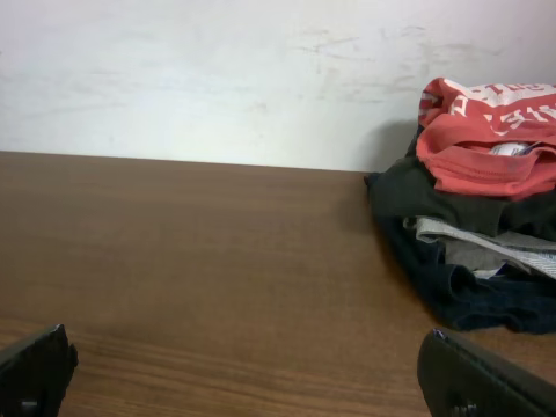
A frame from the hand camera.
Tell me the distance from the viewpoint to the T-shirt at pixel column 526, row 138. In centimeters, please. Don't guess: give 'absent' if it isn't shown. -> about 35.3 cm
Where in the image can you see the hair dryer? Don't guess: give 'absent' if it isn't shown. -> absent
